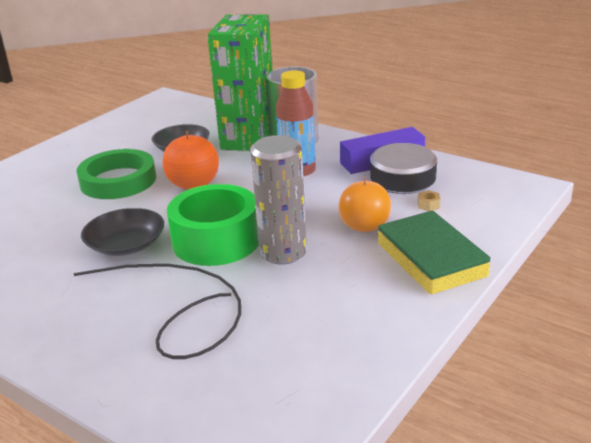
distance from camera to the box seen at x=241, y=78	101.8 centimetres
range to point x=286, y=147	76.4 centimetres
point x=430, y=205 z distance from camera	89.8 centimetres
